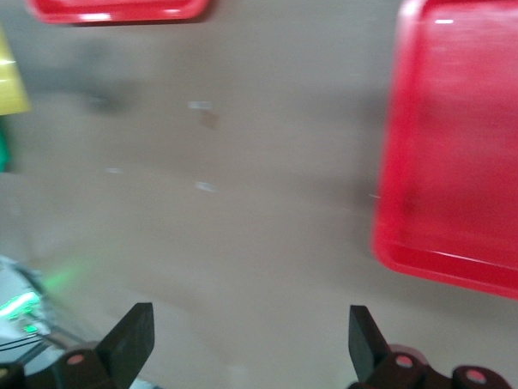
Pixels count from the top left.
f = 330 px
[request] Find the gripper displacement, left-right and up-down in the camera view, that aligns it with the tray at (467, 155).
[reply] 228 mm to the right; 75 mm up
[request] How far forward along the gripper's axis does the tray at (467, 155) sit relative to the gripper's fingertips?
[reply] 215 mm
